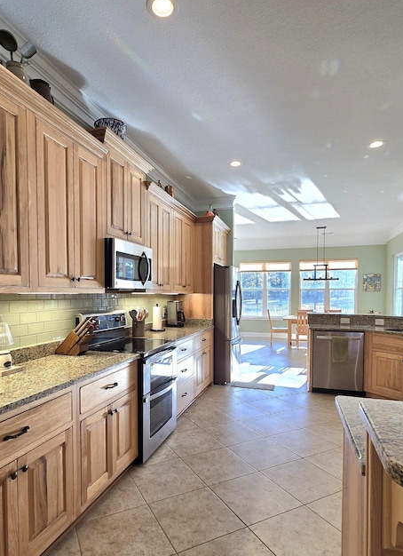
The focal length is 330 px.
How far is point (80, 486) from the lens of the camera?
173 centimetres

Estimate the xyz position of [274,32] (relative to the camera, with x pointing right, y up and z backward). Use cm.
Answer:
(42, 143, -212)

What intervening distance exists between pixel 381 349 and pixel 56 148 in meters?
4.23

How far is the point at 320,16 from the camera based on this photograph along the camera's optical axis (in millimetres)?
2022

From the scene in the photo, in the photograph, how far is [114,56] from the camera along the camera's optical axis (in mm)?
2276

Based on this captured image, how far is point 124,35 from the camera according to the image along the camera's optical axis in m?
2.11

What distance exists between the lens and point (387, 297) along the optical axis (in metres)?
8.99

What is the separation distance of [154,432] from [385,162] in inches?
160

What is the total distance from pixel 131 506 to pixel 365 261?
896 cm

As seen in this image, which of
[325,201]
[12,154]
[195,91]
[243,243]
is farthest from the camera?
[243,243]

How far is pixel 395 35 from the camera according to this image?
7.21 ft

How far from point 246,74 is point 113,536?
3093 millimetres

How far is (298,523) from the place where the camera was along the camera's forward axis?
6.08 ft

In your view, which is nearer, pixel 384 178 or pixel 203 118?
pixel 203 118

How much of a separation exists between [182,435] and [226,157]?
3070 millimetres

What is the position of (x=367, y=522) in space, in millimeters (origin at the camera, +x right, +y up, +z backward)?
(399, -595, -762)

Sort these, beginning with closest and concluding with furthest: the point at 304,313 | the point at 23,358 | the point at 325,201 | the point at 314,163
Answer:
1. the point at 23,358
2. the point at 314,163
3. the point at 325,201
4. the point at 304,313

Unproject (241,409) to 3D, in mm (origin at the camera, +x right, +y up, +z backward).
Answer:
(469, -1568, -3759)

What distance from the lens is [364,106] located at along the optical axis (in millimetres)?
2981

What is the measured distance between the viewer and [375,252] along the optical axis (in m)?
9.20

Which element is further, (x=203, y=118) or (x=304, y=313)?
(x=304, y=313)

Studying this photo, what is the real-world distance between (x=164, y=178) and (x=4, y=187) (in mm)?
2997

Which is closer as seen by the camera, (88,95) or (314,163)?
(88,95)
